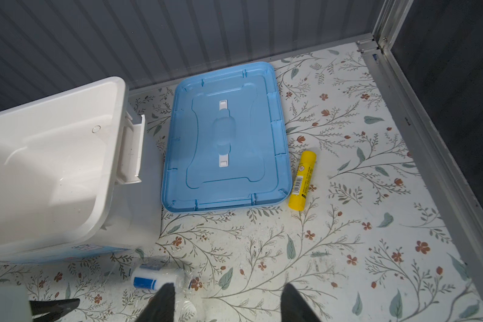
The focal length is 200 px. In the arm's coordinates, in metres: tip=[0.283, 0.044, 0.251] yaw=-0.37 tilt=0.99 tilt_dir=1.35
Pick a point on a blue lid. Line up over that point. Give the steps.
Blue lid: pixel (227, 156)
Where the gripper would land: (261, 296)
Offset right in the image ≈ -0.047 m
Offset up in the image ≈ 0.232 m
Image right, in the arm's axes = (cos(yaw), sin(yaw)) = (cos(-0.37), sin(-0.37)) = (0.932, -0.362)
Image up, in the arm's axes = (-sin(yaw), cos(yaw)) = (0.362, 0.932)
Move = offset right × image right + offset up × image up = -0.047 × (0.932, -0.362) + 0.232 × (0.362, 0.932) = (0.040, 0.233) m
Target = tip + move = (0.283, 0.044) + (0.040, 0.233) = (0.323, 0.277) m
Distance to move = √(0.040² + 0.233²) = 0.236 m
Lined up to begin with (within 0.02 m)? 0.236 ≥ 0.02, so no
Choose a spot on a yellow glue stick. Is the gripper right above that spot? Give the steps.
Yellow glue stick: pixel (297, 196)
Where the gripper would land: (261, 296)
Offset right in the image ≈ 0.071 m
Offset up in the image ≈ 0.130 m
Image right, in the arm's axes = (cos(yaw), sin(yaw)) = (cos(-0.37), sin(-0.37)) = (0.932, -0.362)
Image up, in the arm's axes = (-sin(yaw), cos(yaw)) = (0.362, 0.932)
Move = offset right × image right + offset up × image up = 0.071 × (0.932, -0.362) + 0.130 × (0.362, 0.932) = (0.113, 0.095) m
Target = tip + move = (0.283, 0.044) + (0.113, 0.095) = (0.396, 0.139) m
Distance to move = √(0.113² + 0.095²) = 0.148 m
Lined up (within 0.02 m)? 0.148 ≥ 0.02, so no
